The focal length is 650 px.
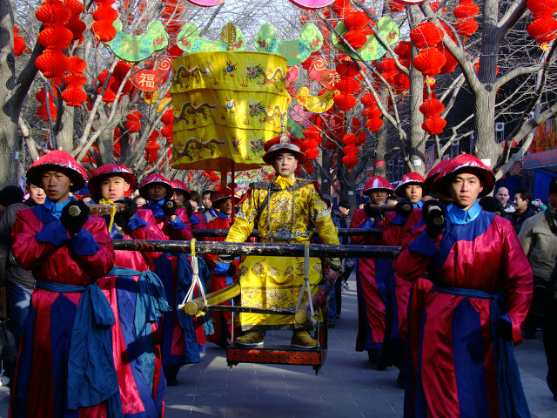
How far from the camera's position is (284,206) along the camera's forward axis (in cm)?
573

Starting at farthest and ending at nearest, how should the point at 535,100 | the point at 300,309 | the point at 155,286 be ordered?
the point at 535,100 → the point at 155,286 → the point at 300,309

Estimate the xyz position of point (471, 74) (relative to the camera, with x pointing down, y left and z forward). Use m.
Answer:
(-2.18, -3.13, 10.64)

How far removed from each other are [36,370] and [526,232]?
218 inches

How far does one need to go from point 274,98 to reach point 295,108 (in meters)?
16.1

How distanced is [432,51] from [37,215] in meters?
8.92

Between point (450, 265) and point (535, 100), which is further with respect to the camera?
point (535, 100)

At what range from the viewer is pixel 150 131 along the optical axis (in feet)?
56.4

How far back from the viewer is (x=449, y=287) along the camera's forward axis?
12.6 ft

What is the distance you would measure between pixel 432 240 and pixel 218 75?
412cm

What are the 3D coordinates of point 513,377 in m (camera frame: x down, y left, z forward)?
(0.95, -1.33, 3.69)

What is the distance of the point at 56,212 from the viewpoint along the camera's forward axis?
4172 mm

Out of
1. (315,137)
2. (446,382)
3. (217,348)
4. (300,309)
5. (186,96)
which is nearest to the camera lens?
(446,382)

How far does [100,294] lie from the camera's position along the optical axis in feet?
13.8

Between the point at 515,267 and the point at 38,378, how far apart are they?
2902 millimetres

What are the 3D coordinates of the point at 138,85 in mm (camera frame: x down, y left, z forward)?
(-2565, 2910, 13641)

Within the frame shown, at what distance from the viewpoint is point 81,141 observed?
12.2 metres

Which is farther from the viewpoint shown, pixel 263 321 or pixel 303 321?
pixel 263 321

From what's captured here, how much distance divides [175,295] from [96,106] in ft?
21.5

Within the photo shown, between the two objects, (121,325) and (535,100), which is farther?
(535,100)

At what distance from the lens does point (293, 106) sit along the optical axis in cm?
2400

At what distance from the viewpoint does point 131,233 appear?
5684mm

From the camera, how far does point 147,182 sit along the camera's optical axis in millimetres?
6863
